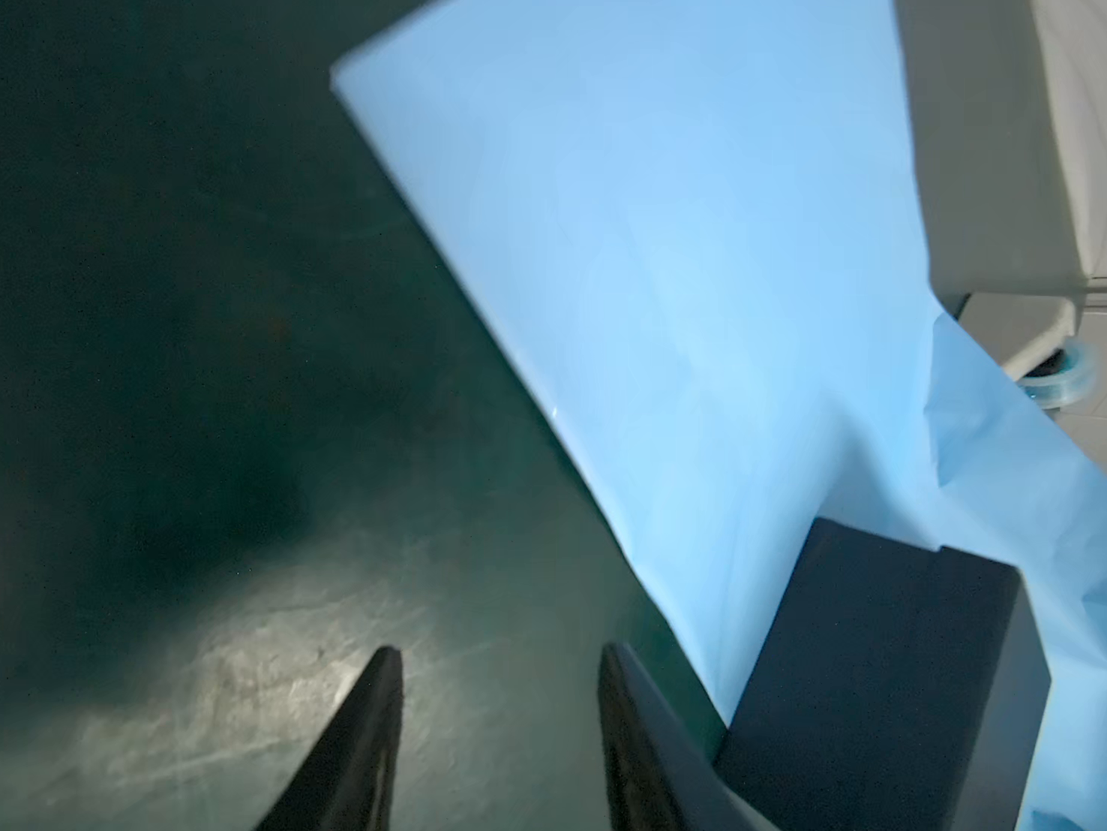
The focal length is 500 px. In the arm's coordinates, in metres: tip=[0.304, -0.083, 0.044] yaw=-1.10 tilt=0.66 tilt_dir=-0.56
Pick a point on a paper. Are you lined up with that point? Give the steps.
Paper: pixel (685, 270)
Where the gripper would land if lowered straight down: (407, 590)
Error right in the picture ≈ 0.091 m
Error up in the picture ≈ 0.076 m
Picture right, in the arm's axes = (cos(yaw), sin(yaw)) = (cos(-1.10), sin(-1.10)) = (0.454, -0.891)
Picture up, in the arm's axes = (-sin(yaw), cos(yaw)) = (0.891, 0.454)
Move = error right * picture right + error up * picture up = 0.091 * (0.454, -0.891) + 0.076 * (0.891, 0.454) = (0.109, -0.047) m
New position = tip + move = (0.304, -0.083) + (0.109, -0.047) = (0.413, -0.130) m
Length of the move = sqrt(0.109^2 + (-0.047)^2) = 0.119 m
Lined up (within 0.02 m)? 0.119 >= 0.02, so no
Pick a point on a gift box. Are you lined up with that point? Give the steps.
Gift box: pixel (880, 660)
Where the gripper would land if lowered straight down: (407, 590)
Error right in the picture ≈ 0.165 m
Error up in the picture ≈ -0.055 m
Picture right, in the arm's axes = (cos(yaw), sin(yaw)) = (cos(-1.10), sin(-1.10)) = (0.454, -0.891)
Picture up, in the arm's axes = (-sin(yaw), cos(yaw)) = (0.891, 0.454)
Move = error right * picture right + error up * picture up = 0.165 * (0.454, -0.891) + (-0.055) * (0.891, 0.454) = (0.026, -0.172) m
New position = tip + move = (0.304, -0.083) + (0.026, -0.172) = (0.330, -0.255) m
Length of the move = sqrt(0.026^2 + (-0.172)^2) = 0.174 m
Lined up (within 0.02 m)? 0.174 >= 0.02, so no
